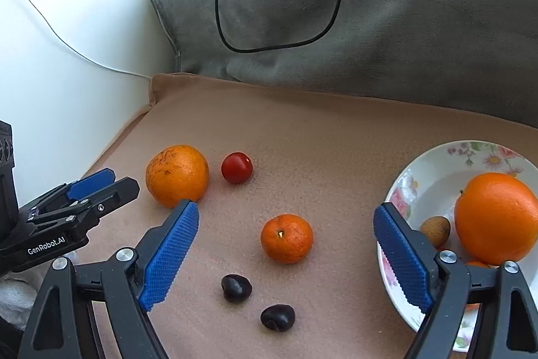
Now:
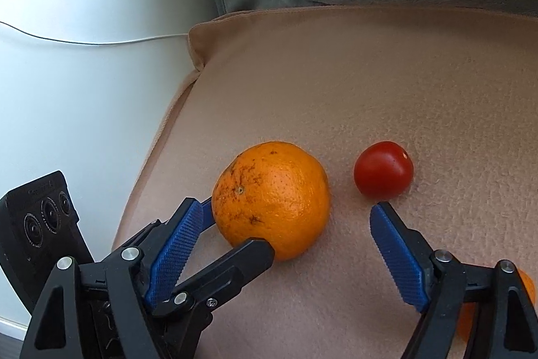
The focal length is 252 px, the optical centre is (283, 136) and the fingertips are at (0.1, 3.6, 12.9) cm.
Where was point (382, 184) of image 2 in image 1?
[234, 174]
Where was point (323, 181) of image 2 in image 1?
[204, 166]
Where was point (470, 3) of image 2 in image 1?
[314, 88]
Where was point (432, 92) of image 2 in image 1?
[277, 136]
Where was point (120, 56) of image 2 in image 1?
[105, 77]
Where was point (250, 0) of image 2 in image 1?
[197, 67]
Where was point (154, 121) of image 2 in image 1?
[112, 131]
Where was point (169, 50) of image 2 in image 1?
[136, 86]
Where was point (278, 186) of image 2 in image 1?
[182, 159]
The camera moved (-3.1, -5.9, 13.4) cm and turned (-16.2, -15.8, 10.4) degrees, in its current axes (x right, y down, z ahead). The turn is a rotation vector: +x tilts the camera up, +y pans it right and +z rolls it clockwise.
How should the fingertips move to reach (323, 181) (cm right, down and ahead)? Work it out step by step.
In image 1: (204, 166)
Lens distortion: small
With the camera's turn undone = (204, 166) rotated by (16.2, 15.8, -10.4) degrees = (276, 101)
Disparity in y = 101 - 181 = -80 px
Pixels from centre = 101 - 136 = -35 px
Depth = (focal length * move down - pixels from centre * move ahead) / disparity = (252 * (-5.9) - (-35) * 13.4) / (-80) = (-1486.8 - (-469)) / (-80) = -1017.8 / (-80) = 12.7 cm
Right of the camera = (x - centre x) * depth / focal length = (323 - 283) * 12.7 / 252 = 2.0 cm
Down from the camera = (y - centre y) * depth / focal length = (181 - 136) * 12.7 / 252 = 2.3 cm
From the fingertips = (right, down, depth) - fingertips = (2.0, 2.3, 12.7) - (0.1, 3.6, 12.9) = (1.9, -1.3, -0.2) cm
Would the fingertips close on that exact spot? maybe
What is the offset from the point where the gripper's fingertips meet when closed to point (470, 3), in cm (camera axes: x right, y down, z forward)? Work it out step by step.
In image 1: (314, 88)
Lens distortion: too large to triangulate
Depth ≈ 12.1 cm
Right of the camera ≈ 13.0 cm
Down from the camera ≈ -9.3 cm
From the fingertips = (right, down, depth) - fingertips = (13.0, -9.3, 12.1) - (0.1, 3.6, 12.9) = (12.9, -12.9, -0.8) cm
Would the fingertips close on that exact spot? no
